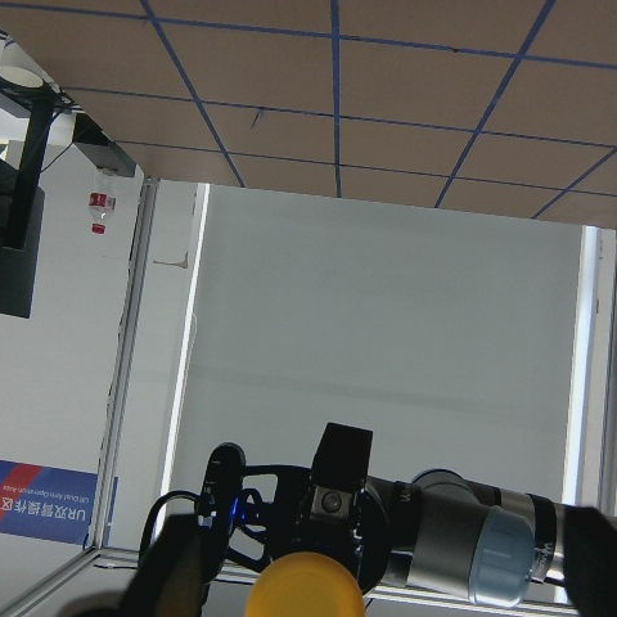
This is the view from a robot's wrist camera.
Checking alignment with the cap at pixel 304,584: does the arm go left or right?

Left.

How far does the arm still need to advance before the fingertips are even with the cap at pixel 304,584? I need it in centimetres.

15.4 centimetres.

